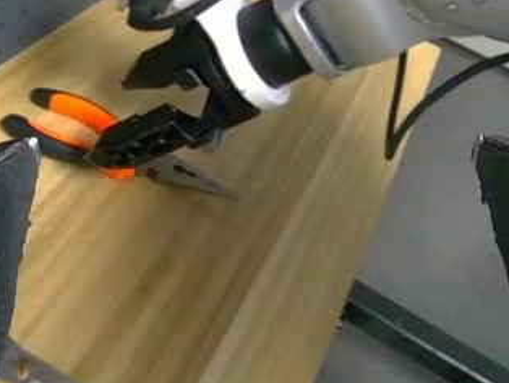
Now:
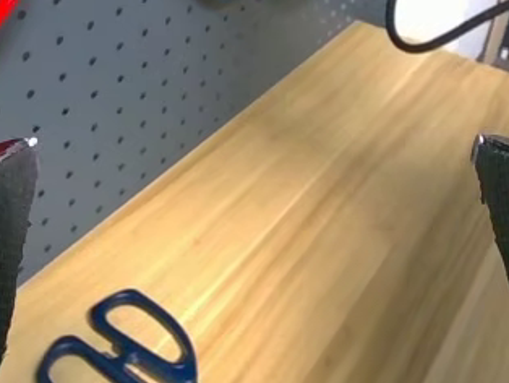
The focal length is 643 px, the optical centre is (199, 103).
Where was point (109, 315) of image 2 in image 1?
out of view
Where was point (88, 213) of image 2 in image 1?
out of view
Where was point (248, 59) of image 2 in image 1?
out of view
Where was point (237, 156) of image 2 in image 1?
[62, 68]
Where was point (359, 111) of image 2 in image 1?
hidden
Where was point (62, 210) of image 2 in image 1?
out of view
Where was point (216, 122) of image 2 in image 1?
[41, 29]
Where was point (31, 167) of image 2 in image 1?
on the gripper
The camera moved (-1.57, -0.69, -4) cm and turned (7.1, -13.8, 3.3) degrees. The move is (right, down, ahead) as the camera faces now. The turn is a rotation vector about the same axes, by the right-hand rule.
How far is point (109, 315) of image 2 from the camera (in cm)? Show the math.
Match in image 1: out of view, so can't triangulate
Depth by eye ≈ 38.7 cm
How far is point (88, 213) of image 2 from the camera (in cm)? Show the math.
Match in image 1: out of view, so can't triangulate
Depth by eye ≈ 43.4 cm
